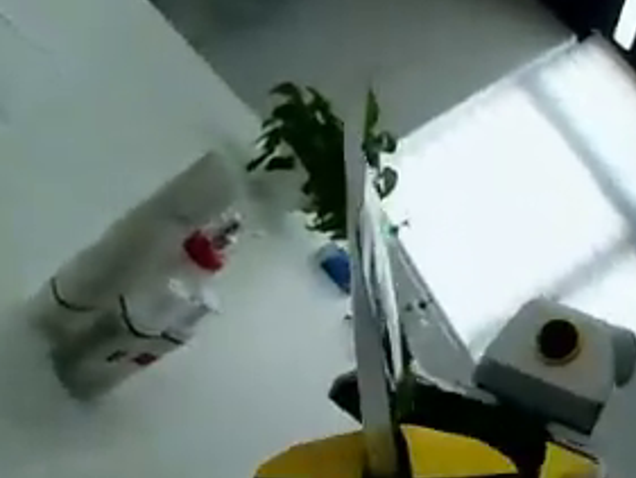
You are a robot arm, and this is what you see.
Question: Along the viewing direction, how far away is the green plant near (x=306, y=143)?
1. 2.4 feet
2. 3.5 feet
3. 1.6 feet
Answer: 2

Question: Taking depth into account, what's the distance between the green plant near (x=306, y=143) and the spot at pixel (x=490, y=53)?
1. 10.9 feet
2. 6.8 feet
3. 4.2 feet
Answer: 2

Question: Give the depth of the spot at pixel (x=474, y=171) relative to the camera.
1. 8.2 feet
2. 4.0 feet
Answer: 1

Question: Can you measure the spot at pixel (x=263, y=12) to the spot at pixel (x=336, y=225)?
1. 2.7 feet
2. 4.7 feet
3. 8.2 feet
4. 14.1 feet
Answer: 3

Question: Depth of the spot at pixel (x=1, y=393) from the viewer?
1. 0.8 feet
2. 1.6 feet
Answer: 1

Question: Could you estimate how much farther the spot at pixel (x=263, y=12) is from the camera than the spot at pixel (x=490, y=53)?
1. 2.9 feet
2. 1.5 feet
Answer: 2

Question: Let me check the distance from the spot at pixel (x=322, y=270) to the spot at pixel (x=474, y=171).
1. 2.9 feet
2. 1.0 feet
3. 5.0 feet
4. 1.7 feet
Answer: 3

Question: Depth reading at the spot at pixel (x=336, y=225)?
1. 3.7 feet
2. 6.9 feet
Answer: 1

